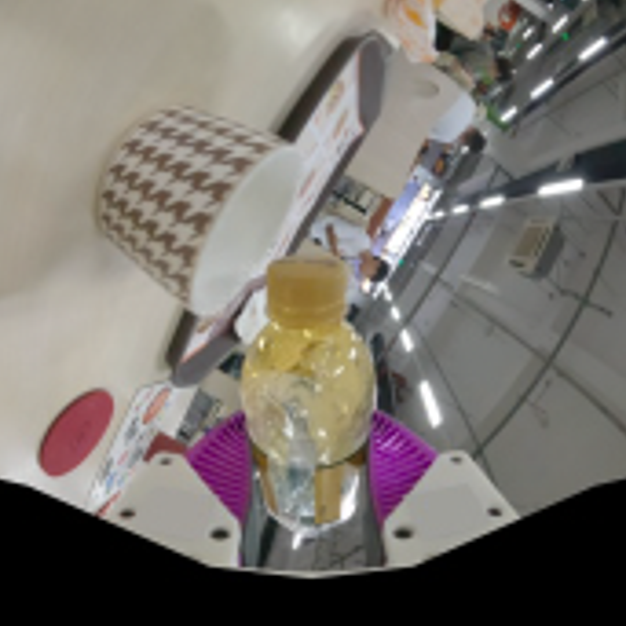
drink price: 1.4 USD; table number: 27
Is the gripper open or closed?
The gripper is closed around a bottle.

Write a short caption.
A gripper with purple fingers holds a small clear bottle with a yellowish cap near a patterned cup on a table.

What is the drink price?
The drink price is 1.4 USD.

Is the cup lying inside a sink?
No, the cup is not in a sink.

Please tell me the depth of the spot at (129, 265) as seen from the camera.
152 mm

